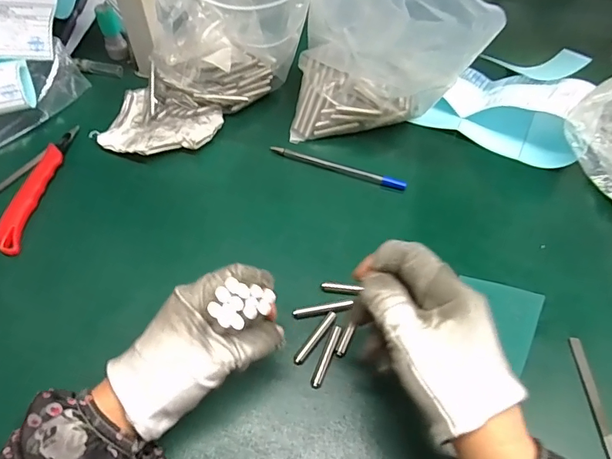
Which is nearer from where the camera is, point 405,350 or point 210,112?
point 405,350

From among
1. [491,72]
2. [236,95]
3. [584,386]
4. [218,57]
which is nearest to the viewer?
[584,386]

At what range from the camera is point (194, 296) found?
27.5cm

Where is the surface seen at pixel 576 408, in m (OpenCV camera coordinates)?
(0.195, 0.129, 0.317)

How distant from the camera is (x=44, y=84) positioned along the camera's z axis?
0.474 metres

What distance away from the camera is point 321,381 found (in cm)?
32.1

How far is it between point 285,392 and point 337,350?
1.93 inches

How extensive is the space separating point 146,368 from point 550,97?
45.2cm

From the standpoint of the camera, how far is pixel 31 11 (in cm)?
47.8

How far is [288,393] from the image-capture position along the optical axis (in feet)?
1.051

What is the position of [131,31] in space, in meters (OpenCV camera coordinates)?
(-0.191, -0.216, 0.481)

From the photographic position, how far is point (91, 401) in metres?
0.254

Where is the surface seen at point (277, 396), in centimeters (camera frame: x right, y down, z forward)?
(-2.1, 12.1, 31.9)

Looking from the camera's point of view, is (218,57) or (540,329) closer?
(540,329)

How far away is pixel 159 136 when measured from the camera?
1.463 feet

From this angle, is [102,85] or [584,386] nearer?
[584,386]

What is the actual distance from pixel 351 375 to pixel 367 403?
22mm

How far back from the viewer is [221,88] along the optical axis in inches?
18.98

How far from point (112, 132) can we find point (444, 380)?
0.404 m

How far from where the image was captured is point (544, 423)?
313mm

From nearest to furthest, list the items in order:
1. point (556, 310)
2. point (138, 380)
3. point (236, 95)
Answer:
point (138, 380), point (556, 310), point (236, 95)

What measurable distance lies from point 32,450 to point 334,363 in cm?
19.3

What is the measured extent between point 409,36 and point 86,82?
1.265ft
